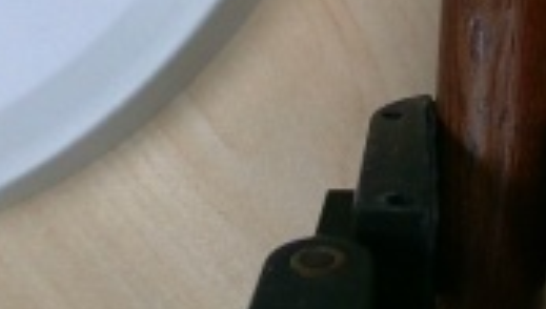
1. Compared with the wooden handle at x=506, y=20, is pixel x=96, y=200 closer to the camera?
No.
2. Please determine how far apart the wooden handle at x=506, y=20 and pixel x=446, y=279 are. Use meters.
0.033 m.
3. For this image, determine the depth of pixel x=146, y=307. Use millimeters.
134 mm.
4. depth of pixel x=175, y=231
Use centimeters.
13.2 cm.
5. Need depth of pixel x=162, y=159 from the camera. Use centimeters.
13.2 cm.
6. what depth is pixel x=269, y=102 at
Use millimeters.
127 mm.
